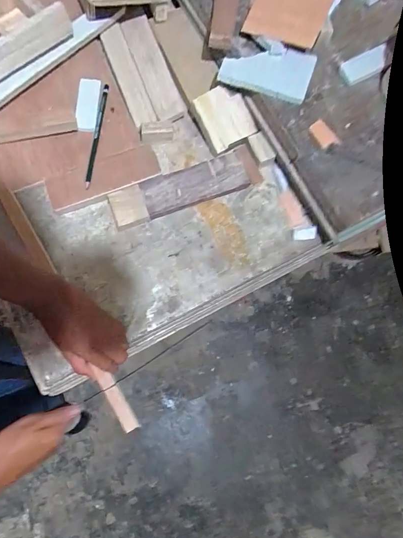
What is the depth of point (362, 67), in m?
0.43
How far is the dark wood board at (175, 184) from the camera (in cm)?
46.5
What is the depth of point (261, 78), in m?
0.43
